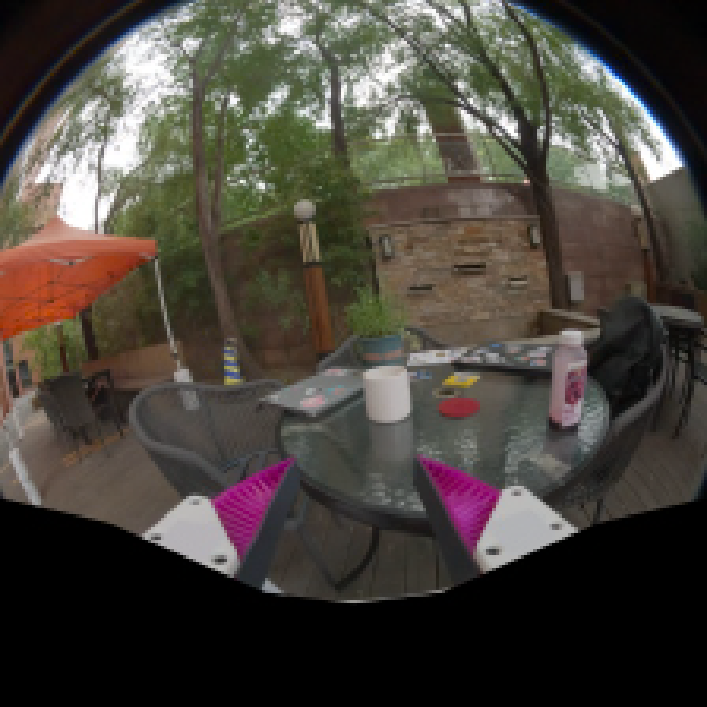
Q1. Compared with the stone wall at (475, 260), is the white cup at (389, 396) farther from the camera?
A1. No.

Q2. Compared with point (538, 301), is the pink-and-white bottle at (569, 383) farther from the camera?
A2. No.

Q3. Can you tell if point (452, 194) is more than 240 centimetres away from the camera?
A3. Yes.

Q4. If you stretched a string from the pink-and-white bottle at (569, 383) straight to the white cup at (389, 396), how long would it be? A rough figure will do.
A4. 34 centimetres.

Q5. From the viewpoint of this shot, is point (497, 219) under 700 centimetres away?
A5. Yes.

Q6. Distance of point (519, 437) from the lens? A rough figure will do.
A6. 39 centimetres.

